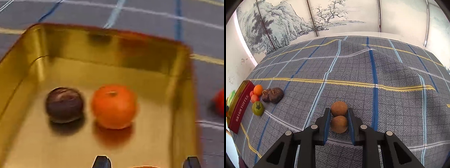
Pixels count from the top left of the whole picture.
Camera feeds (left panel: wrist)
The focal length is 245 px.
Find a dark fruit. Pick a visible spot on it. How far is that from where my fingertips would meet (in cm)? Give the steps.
Where the fingertips would meet: at (146, 165), depth ≈ 13.1 cm
Dark fruit: at (65, 103), depth ≈ 20.7 cm
Forward = object depth − fingertip depth = 20.7 − 13.1 = 7.6 cm
Right of the fingertips ≈ -7.2 cm
Down from the fingertips ≈ -3.3 cm
Distance = √(forward² + right² + down²) = √(7.6² + (-7.2)² + (-3.3)²) = 11.0 cm
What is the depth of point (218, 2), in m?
0.476
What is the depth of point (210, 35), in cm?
36.9
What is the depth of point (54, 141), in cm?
20.5
